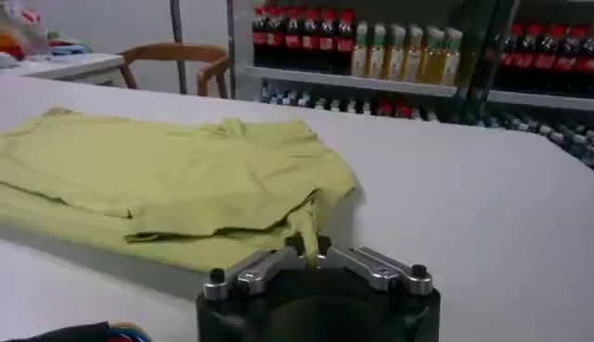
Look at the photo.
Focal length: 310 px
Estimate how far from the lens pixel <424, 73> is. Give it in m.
~1.25 m
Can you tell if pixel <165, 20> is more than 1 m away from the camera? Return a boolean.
True
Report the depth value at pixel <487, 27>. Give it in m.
~1.04 m
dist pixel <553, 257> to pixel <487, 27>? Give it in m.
~1.04 m
